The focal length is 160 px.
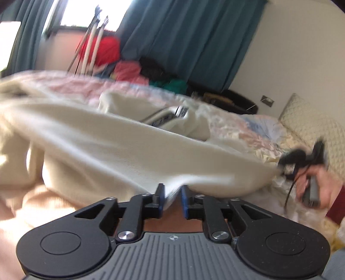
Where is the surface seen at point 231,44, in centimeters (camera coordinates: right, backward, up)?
(72.5, -163.0, 134.2)

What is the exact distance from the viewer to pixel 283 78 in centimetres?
130.5

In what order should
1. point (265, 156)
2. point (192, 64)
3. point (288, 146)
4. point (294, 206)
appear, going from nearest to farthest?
point (294, 206) → point (265, 156) → point (288, 146) → point (192, 64)

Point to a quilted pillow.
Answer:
[313,122]

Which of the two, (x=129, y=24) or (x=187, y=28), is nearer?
(x=129, y=24)

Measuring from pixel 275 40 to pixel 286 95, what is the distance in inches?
29.61

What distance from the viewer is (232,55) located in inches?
68.39

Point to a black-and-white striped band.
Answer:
(182,111)

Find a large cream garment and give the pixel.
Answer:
[112,147]

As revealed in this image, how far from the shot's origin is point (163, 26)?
127.2 centimetres

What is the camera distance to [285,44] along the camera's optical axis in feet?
3.906

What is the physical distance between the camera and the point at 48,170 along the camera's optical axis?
0.141 m

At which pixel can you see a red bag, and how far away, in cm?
(108, 51), 101.1 cm

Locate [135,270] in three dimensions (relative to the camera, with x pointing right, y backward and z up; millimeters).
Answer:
(-13, -41, -40)

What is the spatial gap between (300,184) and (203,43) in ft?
5.770

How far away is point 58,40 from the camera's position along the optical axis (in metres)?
0.970

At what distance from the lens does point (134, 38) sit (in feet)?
4.073

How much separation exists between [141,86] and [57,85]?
1.123 feet

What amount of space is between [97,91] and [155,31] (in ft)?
4.220

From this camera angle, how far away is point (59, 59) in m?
1.092

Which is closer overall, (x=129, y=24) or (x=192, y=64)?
(x=129, y=24)
